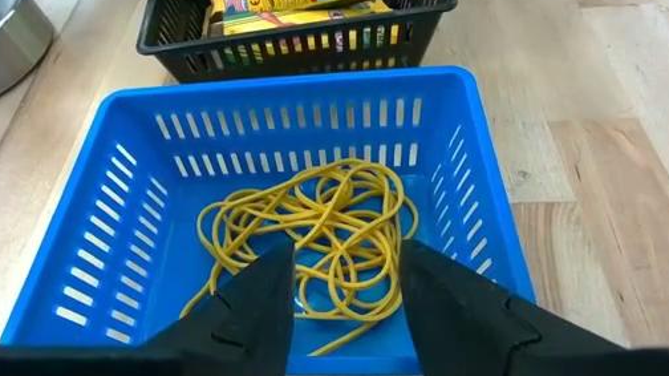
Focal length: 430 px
In terms of distance from the camera, does the spot at pixel (262,261) exceed the spot at pixel (332,223)?
a. No
b. Yes
a. No

In terms of distance from the camera, does the spot at pixel (141,368) exceed the blue tray near (307,84)?
a. Yes
b. No
b. No

In terms of distance from the camera, does the spot at pixel (333,8) exceed the spot at pixel (117,116)?
a. No
b. Yes
b. Yes

What is the true 3D distance from the spot at pixel (534,142) to the blue tray near (307,84)?
a. 12 cm
b. 50 cm
c. 31 cm
d. 20 cm
a. 12 cm

